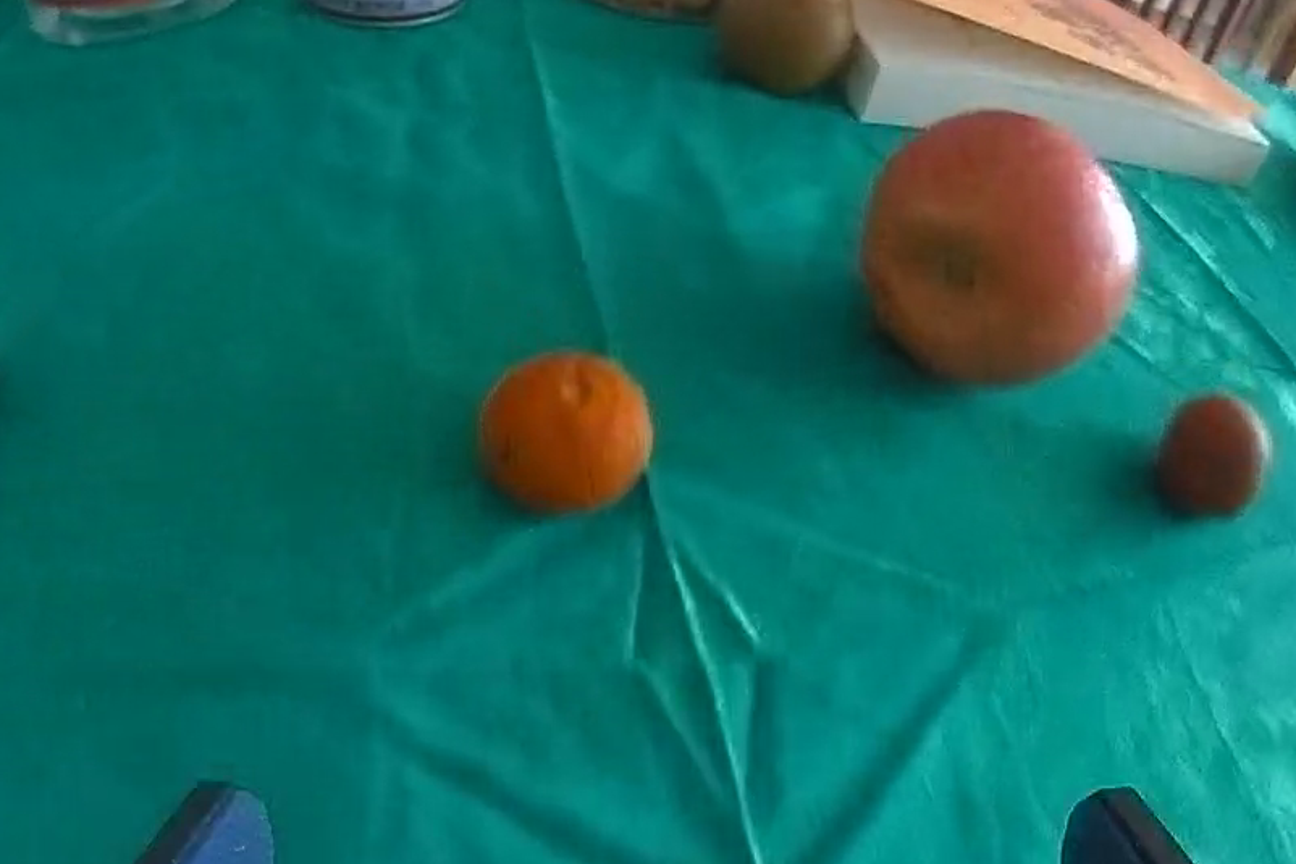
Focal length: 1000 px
distance from camera to the small orange fruit at (563, 425)?
(A) 183 mm (B) 364 mm
(A)
For the log: distance between the round brown fruit at (787, 16) and the small orange fruit at (563, 425)?
(A) 199 mm (B) 97 mm
(A)
Tell me if the small orange fruit at (563, 425) would slide into a 10 mm opening without touching the sides.
(A) Yes (B) No
(B)
